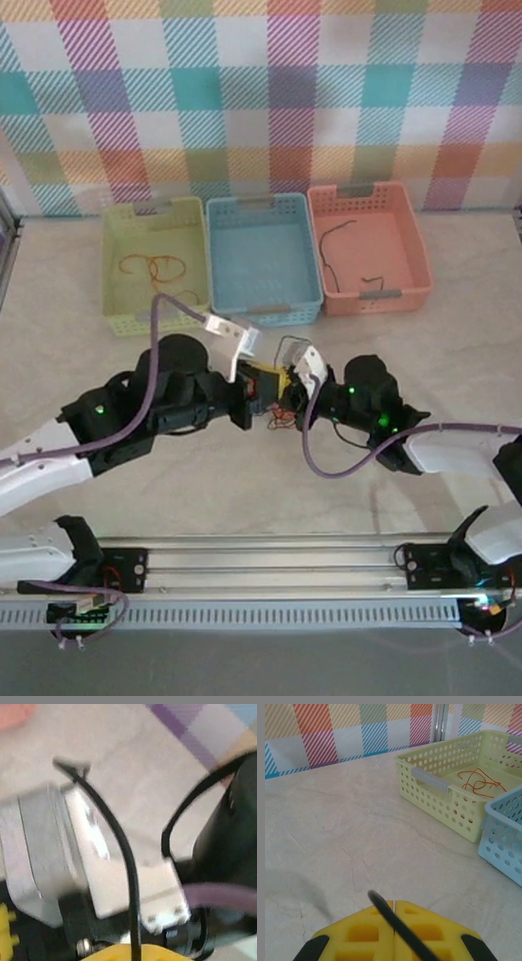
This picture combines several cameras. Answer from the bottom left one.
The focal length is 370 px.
Input: For the spot at x=155, y=874 and the spot at x=43, y=721, which is farther from the camera?
Output: the spot at x=43, y=721
Input: For the spot at x=222, y=799 and the spot at x=188, y=733, which is farther from the camera?
Output: the spot at x=188, y=733
Input: For the spot at x=139, y=869 and the spot at x=242, y=793, which is farther from the camera?
Output: the spot at x=242, y=793
Input: How far is it from the spot at x=188, y=733 over to the spot at x=242, y=793? Roughly is fine. Spell it out.
Output: six hundred seventeen millimetres
Input: Is the spot at x=240, y=879 more distant from the camera than 230 millimetres? Reply YES or NO.
Output: NO
